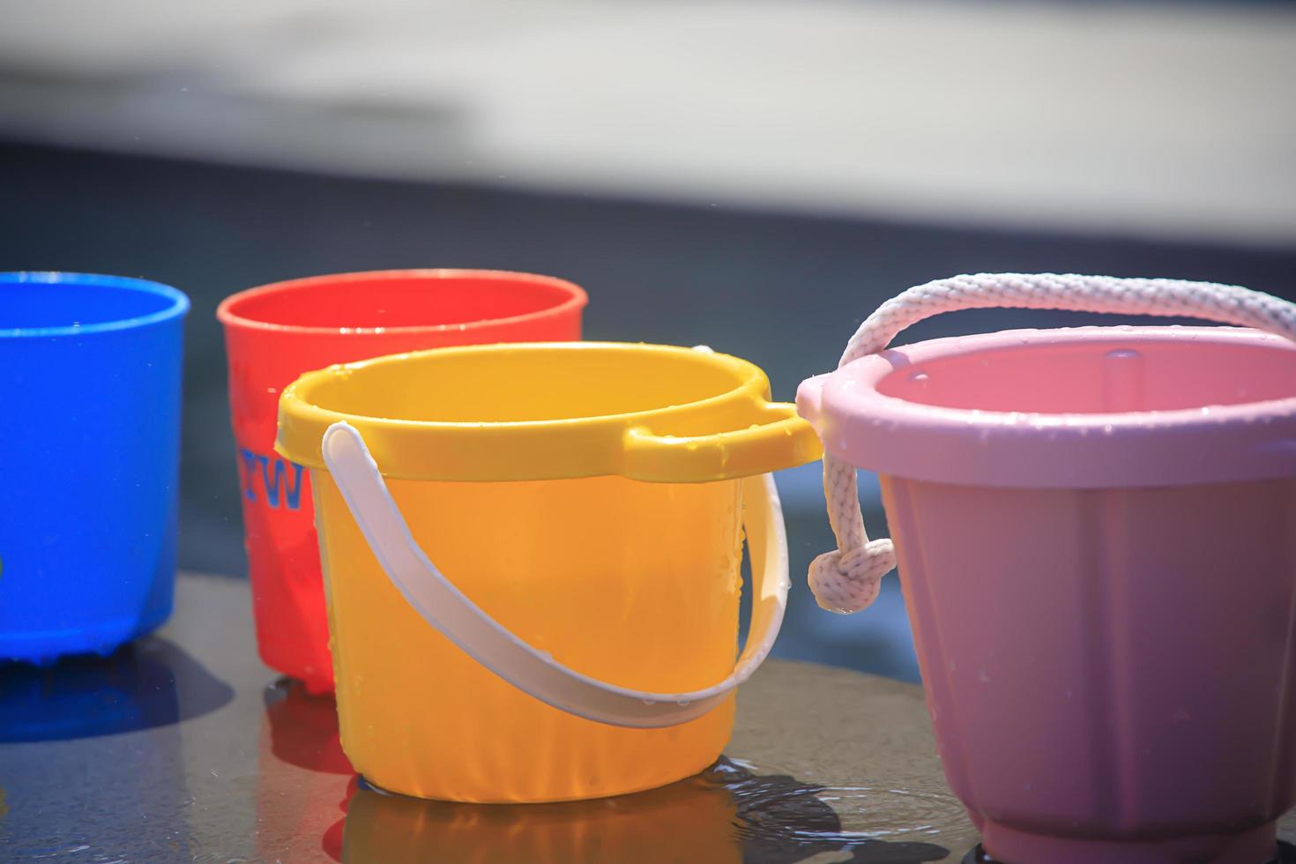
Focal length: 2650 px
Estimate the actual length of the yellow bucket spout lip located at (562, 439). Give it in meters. around 0.174 meters
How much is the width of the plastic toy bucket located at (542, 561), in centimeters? around 15.5 centimeters
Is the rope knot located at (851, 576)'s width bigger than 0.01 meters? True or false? true
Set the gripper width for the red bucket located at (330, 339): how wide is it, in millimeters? around 137 millimeters
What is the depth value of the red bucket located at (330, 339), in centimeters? around 98.7 centimeters
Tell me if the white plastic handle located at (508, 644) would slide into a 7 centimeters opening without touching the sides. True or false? false
